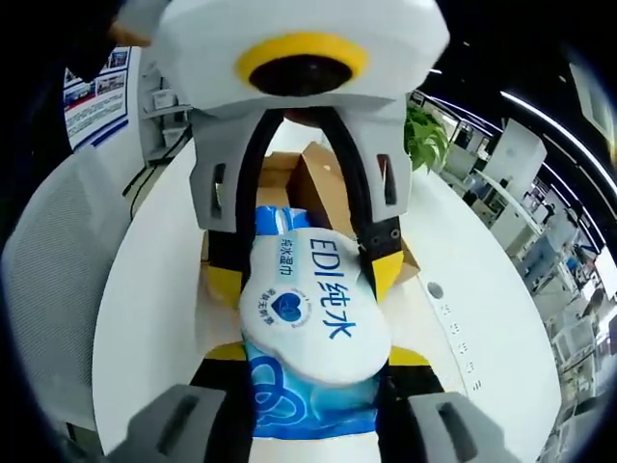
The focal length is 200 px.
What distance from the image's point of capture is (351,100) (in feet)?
0.195

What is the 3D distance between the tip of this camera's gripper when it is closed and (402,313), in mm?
214

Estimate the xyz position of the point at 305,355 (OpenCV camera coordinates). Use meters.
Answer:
(-0.005, 0.043, 0.075)

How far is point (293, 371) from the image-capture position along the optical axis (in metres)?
0.072

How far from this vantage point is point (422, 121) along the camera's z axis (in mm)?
430

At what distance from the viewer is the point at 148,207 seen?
1.050 feet

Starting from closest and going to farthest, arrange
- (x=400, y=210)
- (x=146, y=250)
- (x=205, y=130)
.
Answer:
(x=205, y=130)
(x=400, y=210)
(x=146, y=250)

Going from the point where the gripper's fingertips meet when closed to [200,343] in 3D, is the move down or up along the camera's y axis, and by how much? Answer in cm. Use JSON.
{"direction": "down", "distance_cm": 5.9}

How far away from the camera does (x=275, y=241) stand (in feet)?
0.413

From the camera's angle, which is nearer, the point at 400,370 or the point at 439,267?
the point at 400,370

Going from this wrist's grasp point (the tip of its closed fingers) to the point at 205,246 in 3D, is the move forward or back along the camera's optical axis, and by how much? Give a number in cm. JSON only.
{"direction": "forward", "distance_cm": 6.7}

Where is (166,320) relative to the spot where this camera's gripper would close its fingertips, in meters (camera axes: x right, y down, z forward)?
(-0.210, 0.038, 0.073)

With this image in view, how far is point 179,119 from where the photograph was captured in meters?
1.869

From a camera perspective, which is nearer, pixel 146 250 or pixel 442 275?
pixel 146 250

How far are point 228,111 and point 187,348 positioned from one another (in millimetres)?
249

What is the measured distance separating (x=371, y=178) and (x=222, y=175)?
7.1cm

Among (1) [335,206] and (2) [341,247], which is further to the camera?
(1) [335,206]

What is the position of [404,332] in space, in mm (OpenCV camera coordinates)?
(133, 126, 272)

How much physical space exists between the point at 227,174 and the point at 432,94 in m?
6.748

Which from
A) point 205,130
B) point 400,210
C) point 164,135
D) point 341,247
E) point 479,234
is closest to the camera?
point 205,130

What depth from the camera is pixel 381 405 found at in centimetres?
6.6

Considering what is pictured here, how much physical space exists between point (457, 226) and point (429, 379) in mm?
672

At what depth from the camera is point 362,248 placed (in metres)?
0.111

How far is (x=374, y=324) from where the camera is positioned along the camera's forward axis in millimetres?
91

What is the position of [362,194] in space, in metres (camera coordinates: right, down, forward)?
(0.022, -0.027, 0.093)

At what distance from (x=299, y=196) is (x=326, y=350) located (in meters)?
0.347
